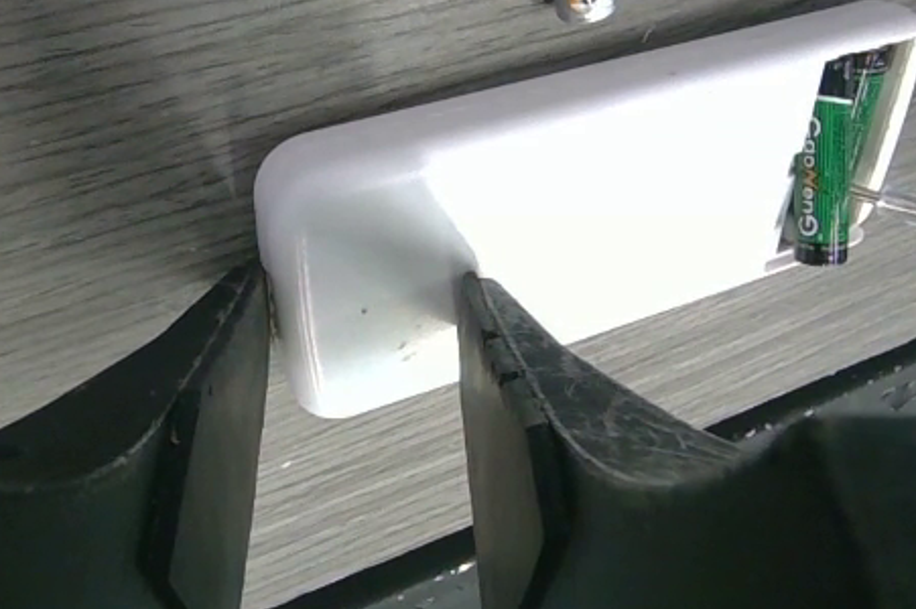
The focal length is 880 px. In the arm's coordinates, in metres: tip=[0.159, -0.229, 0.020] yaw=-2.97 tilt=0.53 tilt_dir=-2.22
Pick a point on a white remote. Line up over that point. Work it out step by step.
White remote: pixel (571, 183)
Going straight down, the gripper lands at: (357, 292)
Error right in the picture ≈ 0.036 m
Error up in the picture ≈ 0.017 m
Picture right, in the arm's axes = (cos(yaw), sin(yaw)) = (cos(-2.97), sin(-2.97)) = (-0.985, -0.171)
Picture up, in the arm's axes = (-sin(yaw), cos(yaw)) = (0.171, -0.985)
Move = error right * picture right + error up * picture up = 0.036 * (-0.985, -0.171) + 0.017 * (0.171, -0.985) = (-0.033, -0.023) m
Goal = tip + move = (0.159, -0.229) + (-0.033, -0.023) = (0.126, -0.252) m
Distance to move = sqrt((-0.033)^2 + (-0.023)^2) = 0.040 m
Already lined up (within 0.02 m)? 0.040 >= 0.02, so no
